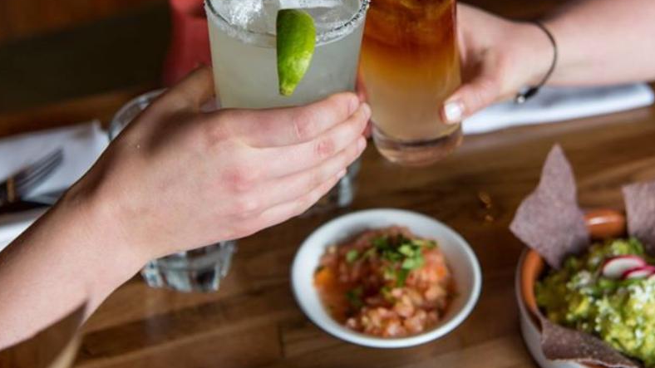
Q1. The lime wedge on tall glass near [293, 47]: how wide? In inches, please. Just the number.
A1. 0.7

Q2. Would a 8 inches slot accommodate the white ceramic bowl near [378, 221] widthwise? True or false?
A2. True

Q3. Which one is closer up, the blue corn tortilla chip near [553, 213] or the lime wedge on tall glass near [293, 47]?
A3. lime wedge on tall glass

Q4. How far from the blue corn tortilla chip near [553, 213] is the white ceramic bowl near [378, 221]? In inches, please. Just the number.
A4. 4.5

Q5. Length of the lime wedge on tall glass near [293, 47] (longest side)? In inches, please. Just the number.
A5. 1.7

